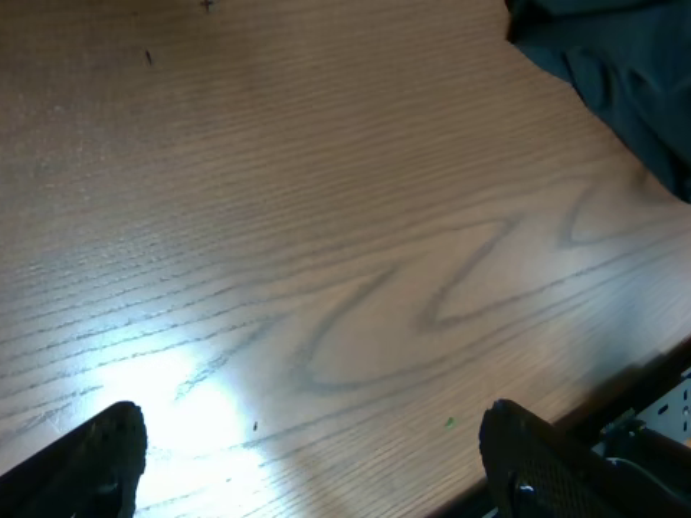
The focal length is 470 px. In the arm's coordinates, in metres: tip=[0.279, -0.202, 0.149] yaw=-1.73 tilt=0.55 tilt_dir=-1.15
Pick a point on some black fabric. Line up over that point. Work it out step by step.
Black fabric: pixel (662, 62)
Spot straight below the gripper: (170, 278)
Error right in the picture ≈ 0.327 m
Error up in the picture ≈ 0.135 m
Picture right, in the arm's axes = (cos(yaw), sin(yaw)) = (cos(-1.73), sin(-1.73)) = (-0.159, -0.987)
Picture up, in the arm's axes = (-sin(yaw), cos(yaw)) = (0.987, -0.159)
Move = error right × picture right + error up × picture up = 0.327 × (-0.159, -0.987) + 0.135 × (0.987, -0.159) = (0.081, -0.344) m
Goal = tip + move = (0.279, -0.202) + (0.081, -0.344) = (0.360, -0.546) m
Length of the move = √(0.081² + (-0.344)²) = 0.353 m
Already lined up (within 0.02 m)? 0.353 ≥ 0.02, so no
